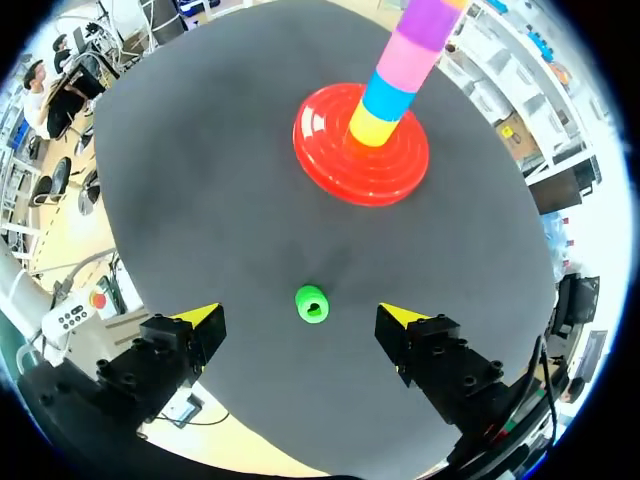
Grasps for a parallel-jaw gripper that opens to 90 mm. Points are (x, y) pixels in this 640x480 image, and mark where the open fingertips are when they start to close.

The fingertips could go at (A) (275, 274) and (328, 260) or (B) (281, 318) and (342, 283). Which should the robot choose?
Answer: B

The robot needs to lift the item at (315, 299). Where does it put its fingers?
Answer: [[287, 308], [334, 293]]

